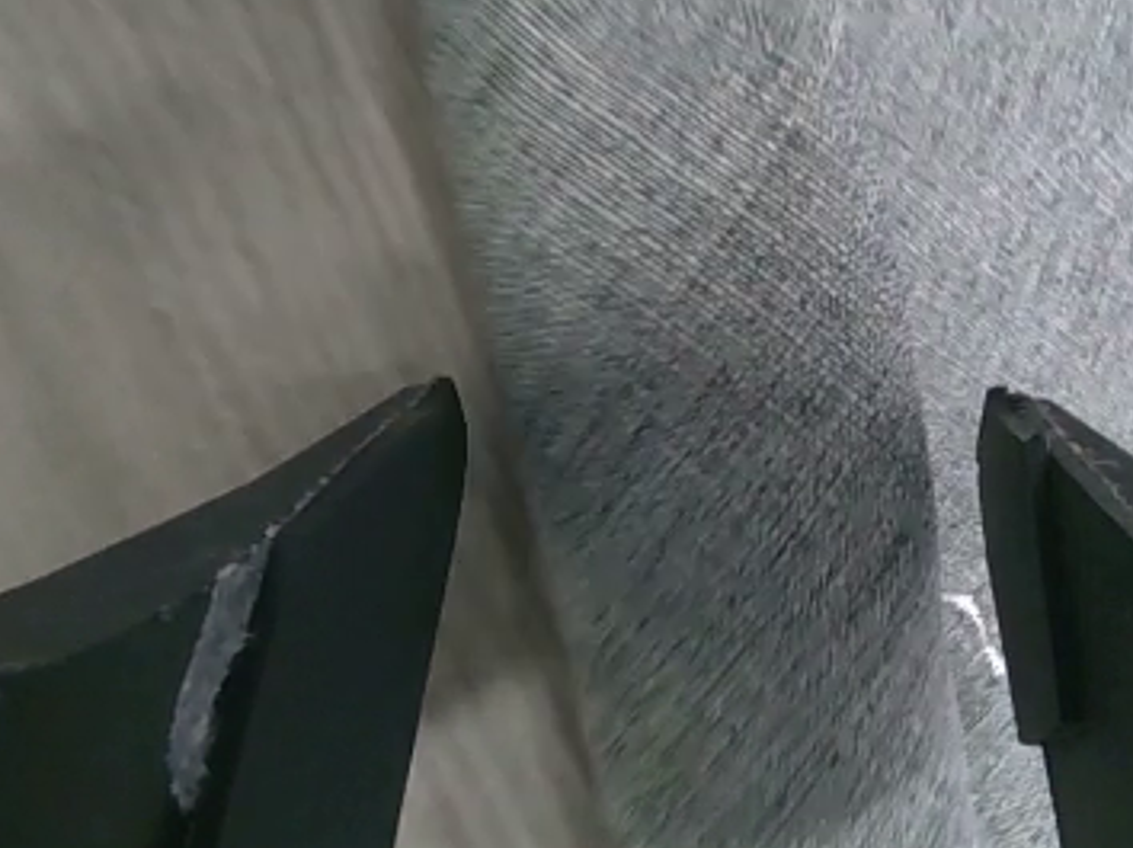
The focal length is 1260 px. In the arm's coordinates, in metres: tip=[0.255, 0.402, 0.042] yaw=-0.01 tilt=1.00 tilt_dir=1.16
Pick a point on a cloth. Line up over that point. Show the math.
Cloth: at (952, 17)
Going straight down, the gripper lands at: (709, 428)
Offset right in the image ≈ 0.053 m
Offset up in the image ≈ 0.061 m
Image right, in the arm's axes = (cos(yaw), sin(yaw)) = (cos(-0.01), sin(-0.01)) = (1.000, -0.010)
Image up, in the arm's axes = (-sin(yaw), cos(yaw)) = (0.010, 1.000)
Move = offset right × image right + offset up × image up = 0.053 × (1.000, -0.010) + 0.061 × (0.010, 1.000) = (0.054, 0.060) m
Goal = tip + move = (0.255, 0.402) + (0.054, 0.060) = (0.309, 0.462) m
Length of the move = √(0.054² + 0.060²) = 0.081 m
Lined up before the move (within 0.02 m)? 0.081 ≥ 0.02, so no
